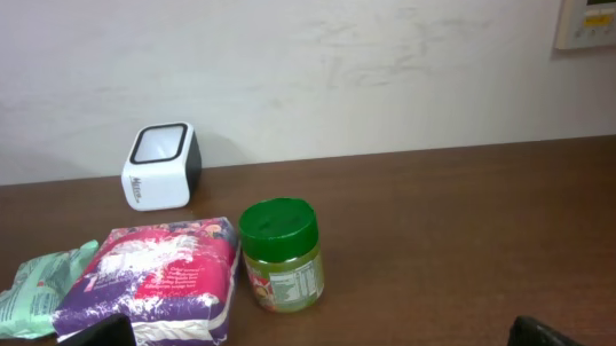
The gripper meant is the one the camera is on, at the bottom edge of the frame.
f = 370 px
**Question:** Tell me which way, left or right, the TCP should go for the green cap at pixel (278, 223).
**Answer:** Going by the photo, left.

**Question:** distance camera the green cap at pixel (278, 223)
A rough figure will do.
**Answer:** Looks like 31 cm.

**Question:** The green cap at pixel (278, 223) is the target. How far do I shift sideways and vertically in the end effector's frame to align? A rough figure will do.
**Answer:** It's 3 cm to the left and 7 cm down.

